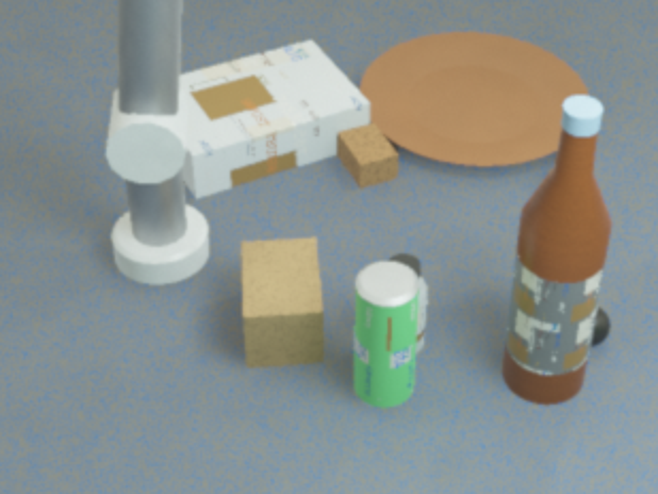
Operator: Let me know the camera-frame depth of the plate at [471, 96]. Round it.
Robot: Approximately 1.5 m.
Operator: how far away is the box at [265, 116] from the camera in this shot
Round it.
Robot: Around 1.4 m.
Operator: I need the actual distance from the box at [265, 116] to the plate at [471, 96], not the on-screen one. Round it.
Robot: Approximately 0.3 m.
